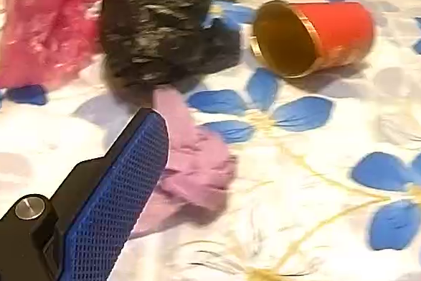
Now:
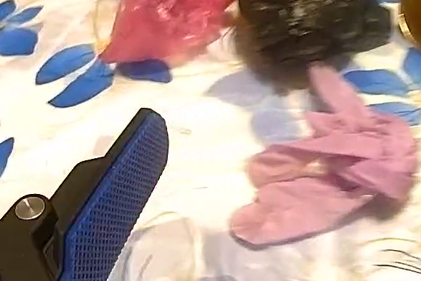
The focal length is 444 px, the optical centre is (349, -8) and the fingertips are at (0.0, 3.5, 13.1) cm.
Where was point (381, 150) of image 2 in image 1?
[191, 165]
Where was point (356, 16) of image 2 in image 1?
[199, 43]
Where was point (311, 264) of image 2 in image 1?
[138, 259]
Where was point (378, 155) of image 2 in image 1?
[188, 169]
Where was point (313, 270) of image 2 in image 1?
[139, 264]
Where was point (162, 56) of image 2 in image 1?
[40, 82]
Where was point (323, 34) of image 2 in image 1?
[165, 61]
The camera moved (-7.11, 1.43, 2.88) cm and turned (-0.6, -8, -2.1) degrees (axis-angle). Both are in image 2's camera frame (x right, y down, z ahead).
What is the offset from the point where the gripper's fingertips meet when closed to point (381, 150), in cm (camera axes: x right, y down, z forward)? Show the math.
Match in image 1: (191, 165)
Lens distortion: too large to triangulate
Estimated depth ≈ 19.3 cm
Right of the camera ≈ 1.5 cm
Down from the camera ≈ 7.2 cm
From the fingertips = (right, down, depth) - fingertips = (1.5, 7.2, 19.3) - (0.0, 3.5, 13.1) = (1.5, 3.7, 6.2) cm
Is that point where the fingertips would close? no
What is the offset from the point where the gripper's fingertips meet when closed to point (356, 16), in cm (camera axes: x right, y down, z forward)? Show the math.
Match in image 1: (199, 43)
Lens distortion: too large to triangulate
Estimated depth ≈ 28.8 cm
Right of the camera = (x - centre x) * depth / focal length = (356 - 349) * 28.8 / 444 = 0.5 cm
Down from the camera = (y - centre y) * depth / focal length = (16 - (-8)) * 28.8 / 444 = 1.6 cm
From the fingertips = (right, down, depth) - fingertips = (0.5, 1.6, 28.8) - (0.0, 3.5, 13.1) = (0.5, -1.9, 15.7) cm
Is that point where the fingertips would close? no
